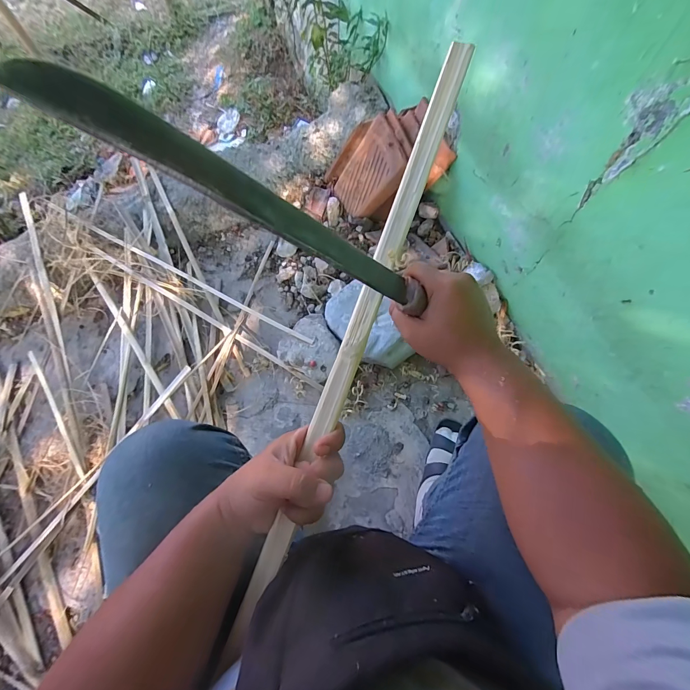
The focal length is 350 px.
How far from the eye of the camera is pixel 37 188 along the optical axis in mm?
1662

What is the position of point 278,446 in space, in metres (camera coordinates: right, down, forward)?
(-0.062, 0.095, 0.325)

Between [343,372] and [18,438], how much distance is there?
0.963 metres

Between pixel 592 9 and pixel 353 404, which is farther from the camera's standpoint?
pixel 353 404

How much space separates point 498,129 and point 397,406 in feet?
1.974

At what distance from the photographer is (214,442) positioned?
1.360 feet

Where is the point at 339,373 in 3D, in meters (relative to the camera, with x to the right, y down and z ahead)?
(-0.006, 0.027, 0.330)

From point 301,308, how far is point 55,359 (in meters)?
0.637

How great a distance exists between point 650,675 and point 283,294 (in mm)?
913

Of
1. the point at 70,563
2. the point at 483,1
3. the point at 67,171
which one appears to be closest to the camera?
the point at 483,1

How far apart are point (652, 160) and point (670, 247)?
113mm

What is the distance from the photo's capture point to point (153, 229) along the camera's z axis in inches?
39.21

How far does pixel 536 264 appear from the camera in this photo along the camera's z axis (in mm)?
698

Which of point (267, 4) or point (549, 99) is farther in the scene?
point (267, 4)

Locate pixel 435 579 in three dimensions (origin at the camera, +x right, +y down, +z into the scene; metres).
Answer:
(0.079, 0.206, 0.307)

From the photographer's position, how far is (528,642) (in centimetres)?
30.7

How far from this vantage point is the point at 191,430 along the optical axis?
16.39 inches

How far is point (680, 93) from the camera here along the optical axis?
389mm

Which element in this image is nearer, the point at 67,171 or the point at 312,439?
the point at 312,439

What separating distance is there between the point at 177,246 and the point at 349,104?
0.668 metres

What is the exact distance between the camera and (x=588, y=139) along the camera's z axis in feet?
1.656

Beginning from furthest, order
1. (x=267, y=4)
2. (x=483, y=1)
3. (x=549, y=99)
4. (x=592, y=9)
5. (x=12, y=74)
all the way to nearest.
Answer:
(x=267, y=4)
(x=483, y=1)
(x=549, y=99)
(x=592, y=9)
(x=12, y=74)

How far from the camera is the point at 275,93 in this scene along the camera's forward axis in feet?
6.001
